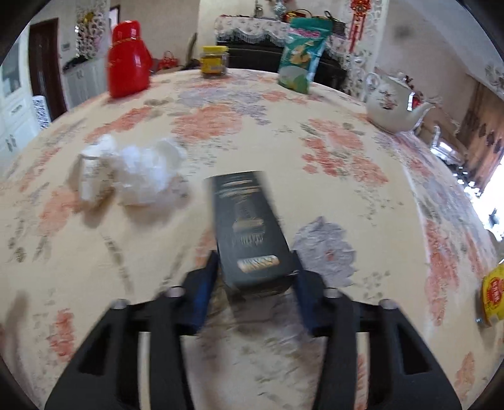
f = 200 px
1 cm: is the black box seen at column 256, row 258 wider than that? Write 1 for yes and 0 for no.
1

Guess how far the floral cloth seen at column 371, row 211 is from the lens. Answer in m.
Roughly 0.19 m.

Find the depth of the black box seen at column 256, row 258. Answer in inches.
Roughly 4 in.

